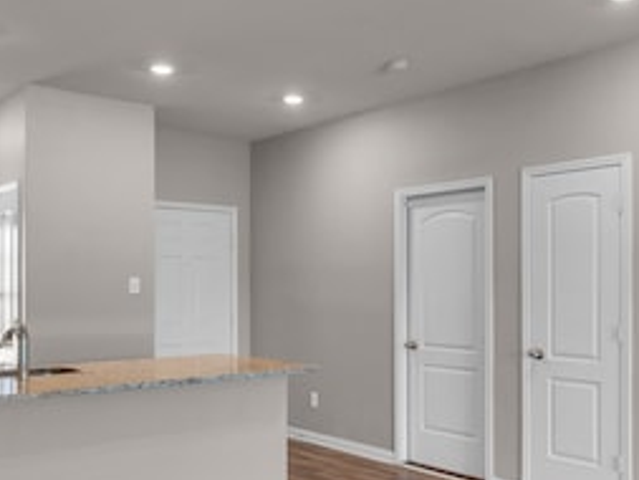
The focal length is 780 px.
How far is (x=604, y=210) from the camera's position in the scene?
4.29 metres

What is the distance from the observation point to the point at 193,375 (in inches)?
143

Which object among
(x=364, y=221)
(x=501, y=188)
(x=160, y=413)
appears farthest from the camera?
(x=364, y=221)

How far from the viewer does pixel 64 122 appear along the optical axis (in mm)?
5296

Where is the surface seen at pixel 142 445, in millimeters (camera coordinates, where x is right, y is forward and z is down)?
(-830, 3669, 975)

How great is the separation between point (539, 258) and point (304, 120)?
7.66ft

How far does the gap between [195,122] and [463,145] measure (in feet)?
7.33

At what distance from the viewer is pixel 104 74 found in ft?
16.2

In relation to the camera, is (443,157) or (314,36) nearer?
(314,36)

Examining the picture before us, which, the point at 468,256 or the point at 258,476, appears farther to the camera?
the point at 468,256

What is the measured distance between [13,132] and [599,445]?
4192 mm

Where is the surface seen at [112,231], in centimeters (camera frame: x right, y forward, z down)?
(-141, 543, -5)

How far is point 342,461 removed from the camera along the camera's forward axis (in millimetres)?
5712

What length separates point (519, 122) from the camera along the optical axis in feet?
15.7

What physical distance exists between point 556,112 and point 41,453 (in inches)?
129

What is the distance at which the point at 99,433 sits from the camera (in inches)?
139

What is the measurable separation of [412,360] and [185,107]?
8.04ft

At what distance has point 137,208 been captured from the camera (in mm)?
5566

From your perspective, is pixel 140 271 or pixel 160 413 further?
pixel 140 271

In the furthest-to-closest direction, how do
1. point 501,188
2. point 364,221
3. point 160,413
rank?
point 364,221 > point 501,188 > point 160,413

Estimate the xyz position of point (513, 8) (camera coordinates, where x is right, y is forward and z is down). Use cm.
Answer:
(93, 376, -109)

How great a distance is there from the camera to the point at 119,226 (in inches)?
215

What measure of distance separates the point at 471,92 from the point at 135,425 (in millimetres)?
2981
